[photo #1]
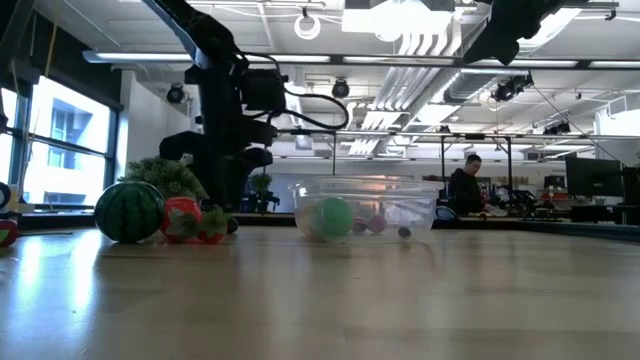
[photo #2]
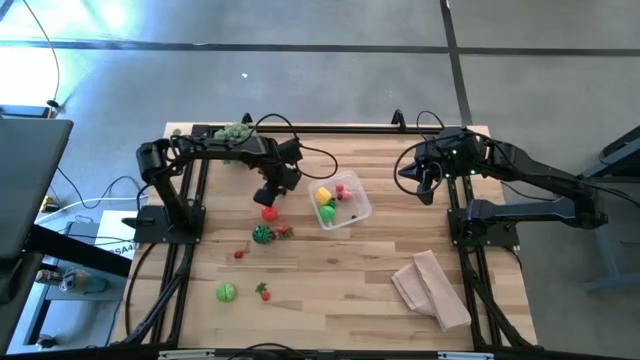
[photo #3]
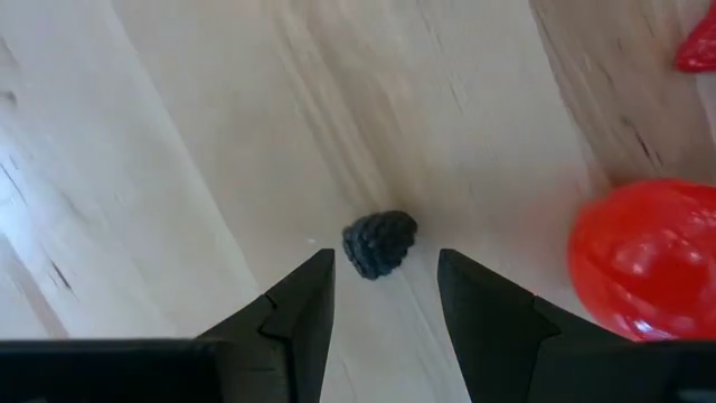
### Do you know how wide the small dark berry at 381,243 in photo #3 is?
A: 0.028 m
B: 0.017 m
A: 0.028 m

